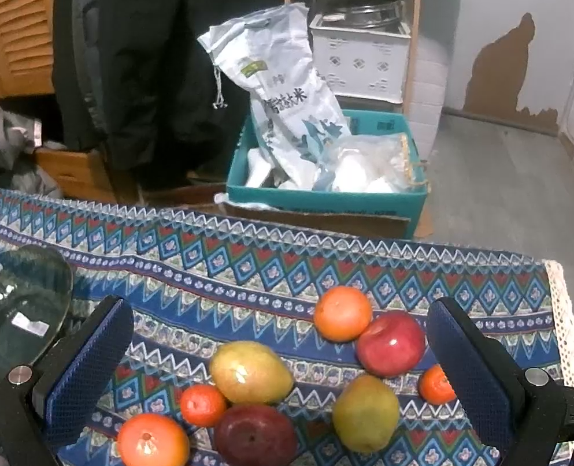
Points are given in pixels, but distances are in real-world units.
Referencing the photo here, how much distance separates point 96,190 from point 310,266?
83.5cm

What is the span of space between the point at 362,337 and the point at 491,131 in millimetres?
1480

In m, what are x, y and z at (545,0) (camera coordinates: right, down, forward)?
(1.139, -0.966, 0.987)

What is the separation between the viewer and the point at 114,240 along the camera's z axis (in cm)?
49.2

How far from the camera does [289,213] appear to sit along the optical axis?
2.013 feet

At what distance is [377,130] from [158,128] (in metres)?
0.485

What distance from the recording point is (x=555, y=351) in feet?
1.075

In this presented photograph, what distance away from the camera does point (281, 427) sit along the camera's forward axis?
27.4 cm

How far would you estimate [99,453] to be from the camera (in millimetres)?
272

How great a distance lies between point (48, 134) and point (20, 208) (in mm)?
630

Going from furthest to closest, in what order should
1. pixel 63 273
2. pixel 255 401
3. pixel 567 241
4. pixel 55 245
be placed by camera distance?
pixel 567 241 → pixel 55 245 → pixel 63 273 → pixel 255 401

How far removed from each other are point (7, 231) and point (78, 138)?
0.316 metres

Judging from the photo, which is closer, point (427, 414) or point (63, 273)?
point (427, 414)

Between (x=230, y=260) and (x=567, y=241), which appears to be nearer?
(x=230, y=260)

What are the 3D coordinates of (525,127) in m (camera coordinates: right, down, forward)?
(1.198, -0.499, 1.440)

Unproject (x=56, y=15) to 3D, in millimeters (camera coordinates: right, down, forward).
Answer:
(-508, -464, 552)

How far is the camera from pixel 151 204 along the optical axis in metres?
0.973

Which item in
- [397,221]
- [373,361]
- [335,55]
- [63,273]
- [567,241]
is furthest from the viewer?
[567,241]

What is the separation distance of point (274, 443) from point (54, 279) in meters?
0.357

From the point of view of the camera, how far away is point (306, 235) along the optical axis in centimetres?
47.4

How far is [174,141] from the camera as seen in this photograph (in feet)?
2.536

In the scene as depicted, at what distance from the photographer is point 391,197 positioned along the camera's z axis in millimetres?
579

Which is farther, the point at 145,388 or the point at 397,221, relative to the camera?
the point at 397,221
